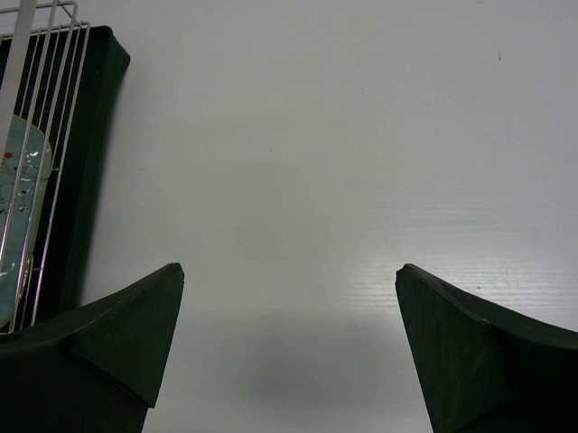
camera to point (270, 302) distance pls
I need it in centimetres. Around 35.2 centimetres
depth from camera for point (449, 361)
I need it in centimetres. Around 10.0 centimetres
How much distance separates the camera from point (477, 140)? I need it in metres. Around 0.354 metres
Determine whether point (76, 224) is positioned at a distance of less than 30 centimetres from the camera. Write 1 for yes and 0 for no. 0
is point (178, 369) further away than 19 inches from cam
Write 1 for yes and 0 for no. 0
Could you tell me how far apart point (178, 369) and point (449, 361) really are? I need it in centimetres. Around 31.9 centimetres
